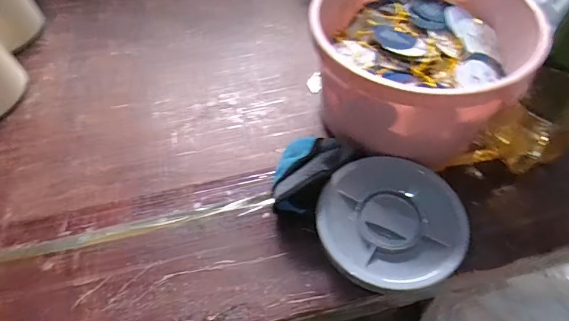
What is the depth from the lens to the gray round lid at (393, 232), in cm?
37.1
